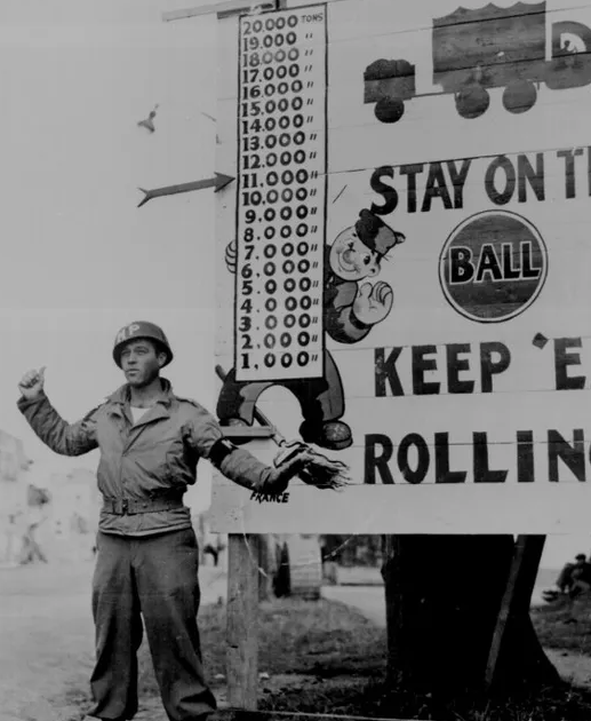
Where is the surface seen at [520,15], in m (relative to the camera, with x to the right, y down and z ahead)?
(1.16, -1.78, 6.98)

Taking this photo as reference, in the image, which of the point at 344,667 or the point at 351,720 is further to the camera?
the point at 344,667

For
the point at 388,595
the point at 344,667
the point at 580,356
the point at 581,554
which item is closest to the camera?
the point at 580,356

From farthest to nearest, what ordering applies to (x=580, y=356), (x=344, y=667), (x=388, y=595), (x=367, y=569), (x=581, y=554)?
1. (x=367, y=569)
2. (x=581, y=554)
3. (x=344, y=667)
4. (x=388, y=595)
5. (x=580, y=356)

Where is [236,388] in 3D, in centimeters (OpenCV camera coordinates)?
(-32, 15, 758)

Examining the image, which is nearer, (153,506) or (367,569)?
(153,506)

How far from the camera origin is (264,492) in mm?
6724

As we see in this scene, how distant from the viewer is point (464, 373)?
695 centimetres

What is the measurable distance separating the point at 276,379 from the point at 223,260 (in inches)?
29.9

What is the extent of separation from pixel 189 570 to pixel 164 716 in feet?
8.30

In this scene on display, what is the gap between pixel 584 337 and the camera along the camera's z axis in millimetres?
6719

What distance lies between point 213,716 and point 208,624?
31.2ft

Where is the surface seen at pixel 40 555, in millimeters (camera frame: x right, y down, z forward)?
(-10897, 8319, 60629)

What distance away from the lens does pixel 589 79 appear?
22.3ft

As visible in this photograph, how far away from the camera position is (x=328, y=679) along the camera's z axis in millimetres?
9991

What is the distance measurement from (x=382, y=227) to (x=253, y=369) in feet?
3.45

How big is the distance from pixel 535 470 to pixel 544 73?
2.01 metres

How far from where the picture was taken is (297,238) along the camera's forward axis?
744cm

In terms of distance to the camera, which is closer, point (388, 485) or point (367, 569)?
point (388, 485)

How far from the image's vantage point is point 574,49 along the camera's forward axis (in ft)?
22.4

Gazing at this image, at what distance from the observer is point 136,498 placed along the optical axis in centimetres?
684

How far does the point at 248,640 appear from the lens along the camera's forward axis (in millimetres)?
7393

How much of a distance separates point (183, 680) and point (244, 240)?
7.67ft
